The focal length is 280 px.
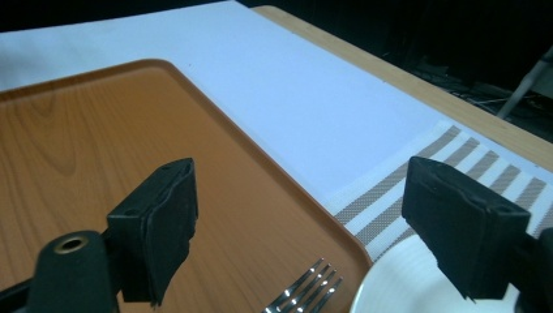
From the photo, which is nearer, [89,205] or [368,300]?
[368,300]

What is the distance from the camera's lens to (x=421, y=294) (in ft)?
0.557

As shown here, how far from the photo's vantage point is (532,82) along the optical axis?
1.233 metres

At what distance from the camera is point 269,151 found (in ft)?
0.941

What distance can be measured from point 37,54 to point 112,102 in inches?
6.70

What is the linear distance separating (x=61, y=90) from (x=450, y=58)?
1.878 meters

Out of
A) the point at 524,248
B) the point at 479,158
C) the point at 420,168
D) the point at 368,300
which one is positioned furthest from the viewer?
the point at 479,158

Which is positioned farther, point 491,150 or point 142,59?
point 142,59

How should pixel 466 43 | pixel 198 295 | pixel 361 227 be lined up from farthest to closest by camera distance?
1. pixel 466 43
2. pixel 361 227
3. pixel 198 295

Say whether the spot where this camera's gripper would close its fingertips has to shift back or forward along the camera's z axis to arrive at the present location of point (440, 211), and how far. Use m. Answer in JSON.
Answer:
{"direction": "back", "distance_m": 0.034}

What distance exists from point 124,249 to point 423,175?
0.083 meters

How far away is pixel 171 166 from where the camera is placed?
3.40 inches

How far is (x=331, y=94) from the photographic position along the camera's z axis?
14.64 inches

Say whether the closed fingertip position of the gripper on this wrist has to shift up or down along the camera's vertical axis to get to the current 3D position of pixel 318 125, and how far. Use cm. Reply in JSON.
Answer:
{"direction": "up", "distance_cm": 4.1}

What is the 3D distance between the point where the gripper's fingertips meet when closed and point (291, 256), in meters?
0.116

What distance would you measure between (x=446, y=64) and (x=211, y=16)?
161.6 cm

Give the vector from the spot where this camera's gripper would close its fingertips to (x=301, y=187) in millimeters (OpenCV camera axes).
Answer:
(15, 21, 145)

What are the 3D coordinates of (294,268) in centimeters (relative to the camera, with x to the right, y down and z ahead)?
(1.3, 7.9, 20.1)

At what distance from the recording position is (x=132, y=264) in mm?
63

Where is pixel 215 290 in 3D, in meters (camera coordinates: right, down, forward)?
(-0.040, 0.089, 0.187)

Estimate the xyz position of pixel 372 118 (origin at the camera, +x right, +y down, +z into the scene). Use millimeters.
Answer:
(116, -46, 341)

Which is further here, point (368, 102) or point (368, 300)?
point (368, 102)

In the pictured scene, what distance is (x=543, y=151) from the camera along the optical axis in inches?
13.03

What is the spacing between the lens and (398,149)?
0.304 meters

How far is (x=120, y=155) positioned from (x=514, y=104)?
5.357 feet

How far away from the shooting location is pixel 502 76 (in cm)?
154.6

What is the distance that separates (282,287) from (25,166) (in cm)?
24.4
